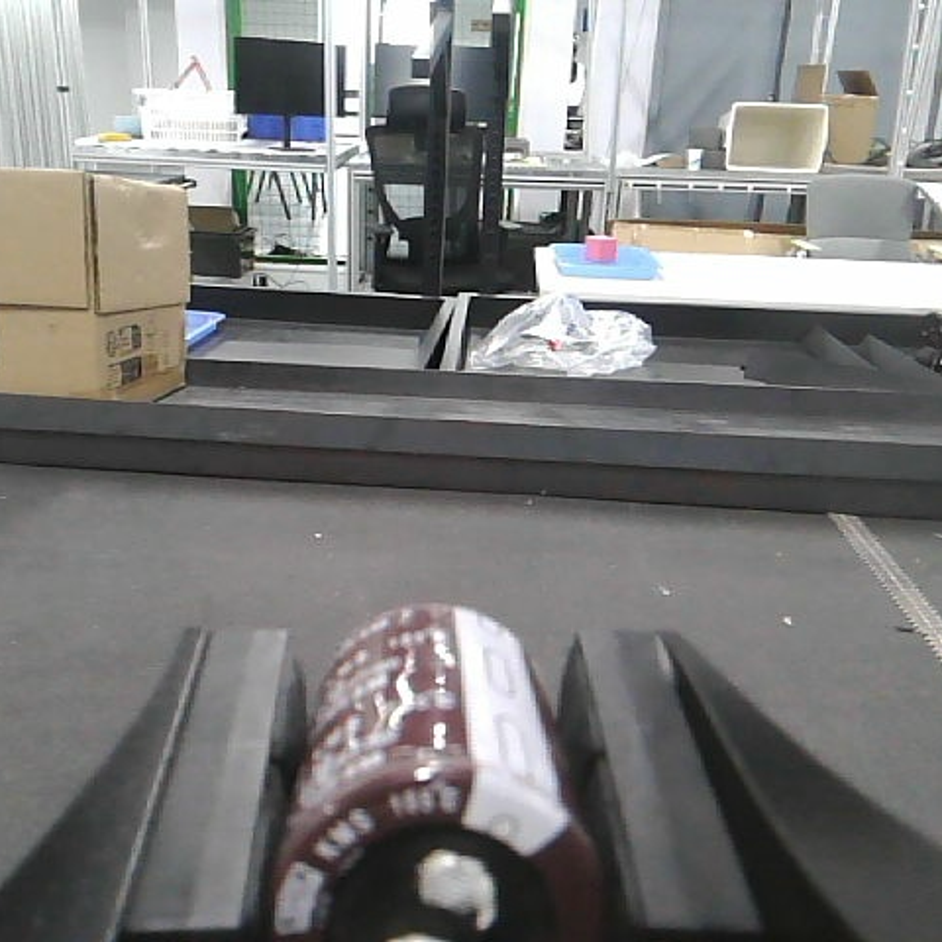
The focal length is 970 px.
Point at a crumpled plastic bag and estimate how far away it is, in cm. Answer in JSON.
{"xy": [566, 336], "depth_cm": 152.3}
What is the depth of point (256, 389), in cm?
116.6
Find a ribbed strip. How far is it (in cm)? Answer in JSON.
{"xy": [941, 650], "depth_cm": 70.3}
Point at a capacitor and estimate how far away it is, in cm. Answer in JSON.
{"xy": [430, 787], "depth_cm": 8.3}
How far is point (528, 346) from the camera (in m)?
1.521
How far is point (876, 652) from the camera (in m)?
0.701
